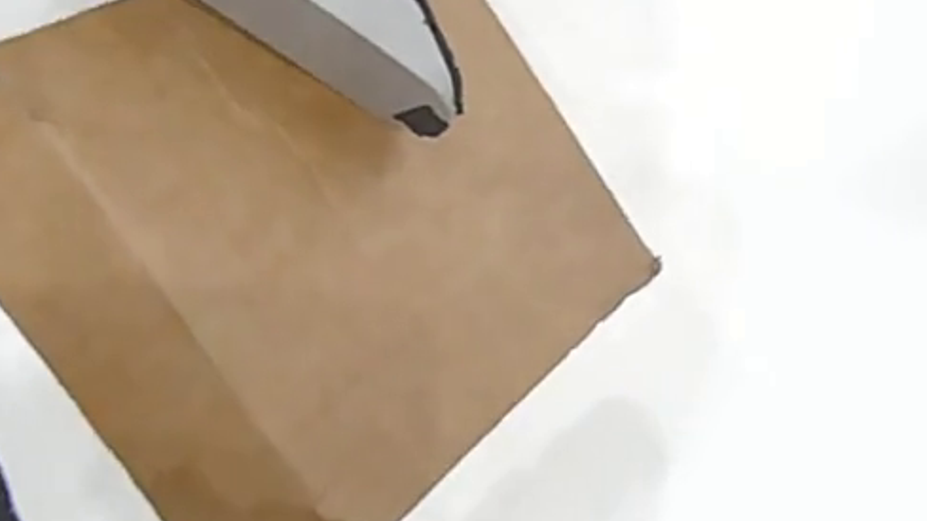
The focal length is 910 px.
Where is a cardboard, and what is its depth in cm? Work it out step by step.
Pixel: (279, 298)
Endpoints: (129, 1), (471, 448)
Size in pixels = √((471 - 129)² + (448 - 1)²) = 563 px
True size ≈ 8.0 cm
Depth = focal length · true size / size in pixels = 910 · 8.0 / 563 = 12.9 cm
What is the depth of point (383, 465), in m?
0.13
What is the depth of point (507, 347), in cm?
14.6
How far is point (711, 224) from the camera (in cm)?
25.0
